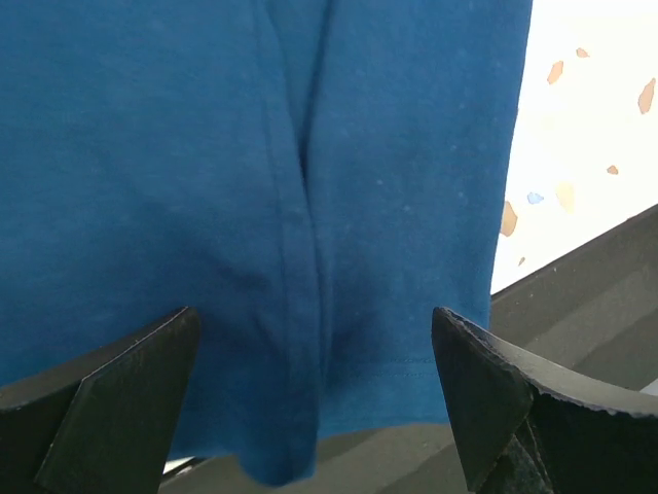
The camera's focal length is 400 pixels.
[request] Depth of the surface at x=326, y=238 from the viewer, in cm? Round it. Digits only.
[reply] 16
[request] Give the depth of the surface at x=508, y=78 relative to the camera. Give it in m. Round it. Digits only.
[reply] 0.17
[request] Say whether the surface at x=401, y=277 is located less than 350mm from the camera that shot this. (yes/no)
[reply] yes
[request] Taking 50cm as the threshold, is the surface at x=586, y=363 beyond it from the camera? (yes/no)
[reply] no
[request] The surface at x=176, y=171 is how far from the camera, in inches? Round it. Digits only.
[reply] 5
